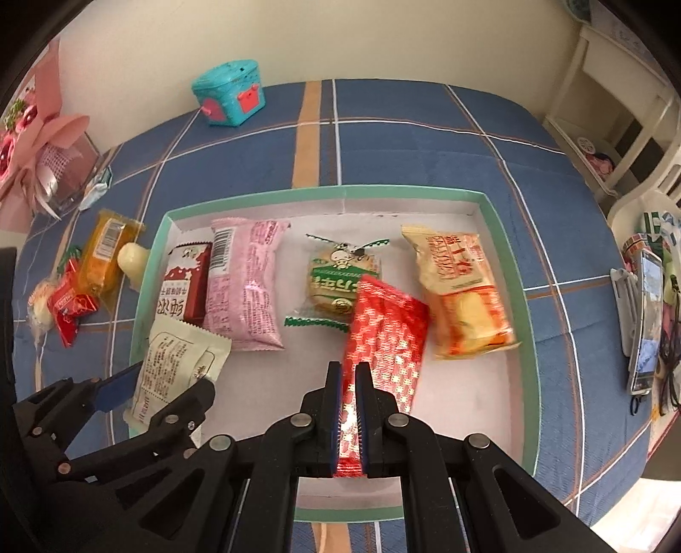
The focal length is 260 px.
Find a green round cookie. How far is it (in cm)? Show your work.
Location: (340, 281)
Edges: (316, 309), (360, 249)
Size in pixels = sqrt((360 - 316)^2 + (309 - 249)^2) = 74 px
Actual size: about 5.2 cm
Distance = focal length * actual size / size in pixels = 260 * 5.2 / 74 = 18.3 cm
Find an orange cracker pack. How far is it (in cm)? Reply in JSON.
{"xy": [463, 294], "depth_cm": 15.6}
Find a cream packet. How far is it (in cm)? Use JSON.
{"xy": [178, 366], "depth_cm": 13.4}
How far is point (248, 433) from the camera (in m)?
0.16
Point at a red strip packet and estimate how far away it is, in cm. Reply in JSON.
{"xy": [383, 340], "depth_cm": 15.4}
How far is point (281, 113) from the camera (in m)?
0.29
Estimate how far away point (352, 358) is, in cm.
14.4
